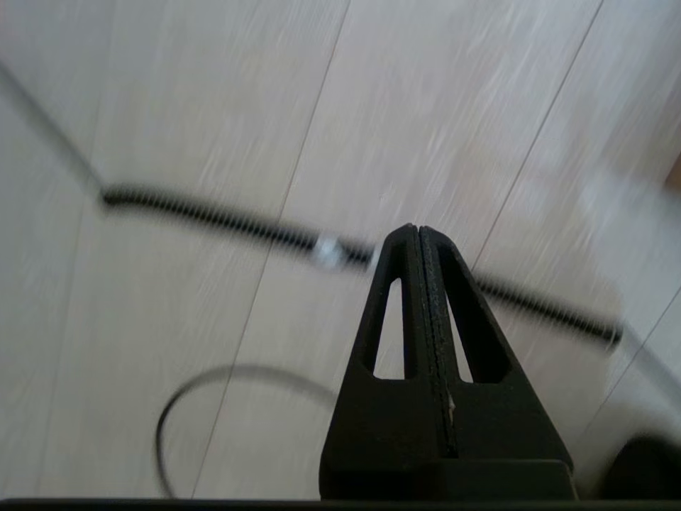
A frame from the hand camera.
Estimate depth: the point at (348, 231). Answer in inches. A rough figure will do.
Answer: Estimated at 17 inches.
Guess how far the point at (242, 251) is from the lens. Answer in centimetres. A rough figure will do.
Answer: Its depth is about 46 centimetres.
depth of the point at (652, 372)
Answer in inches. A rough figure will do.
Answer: About 19 inches from the camera.
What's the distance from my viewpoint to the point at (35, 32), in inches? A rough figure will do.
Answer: Around 17 inches.
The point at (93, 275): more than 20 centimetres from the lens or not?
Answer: yes
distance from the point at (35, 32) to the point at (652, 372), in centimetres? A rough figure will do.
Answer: Close to 69 centimetres.
